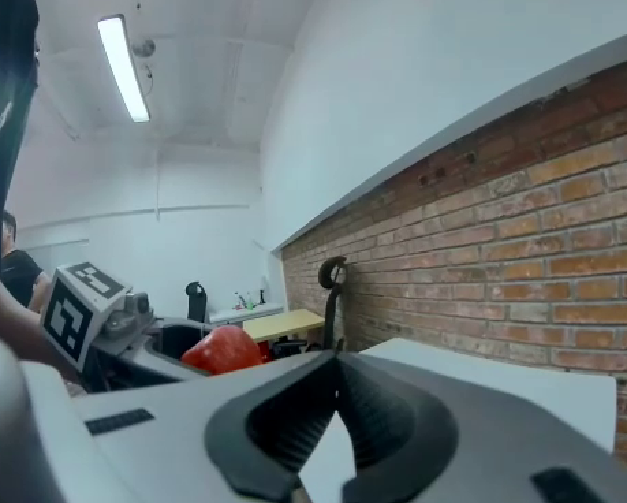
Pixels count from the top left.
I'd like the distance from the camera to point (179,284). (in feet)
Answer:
approximately 7.4 feet
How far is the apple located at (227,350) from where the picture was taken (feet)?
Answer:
approximately 0.6 feet
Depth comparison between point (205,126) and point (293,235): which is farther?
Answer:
point (205,126)
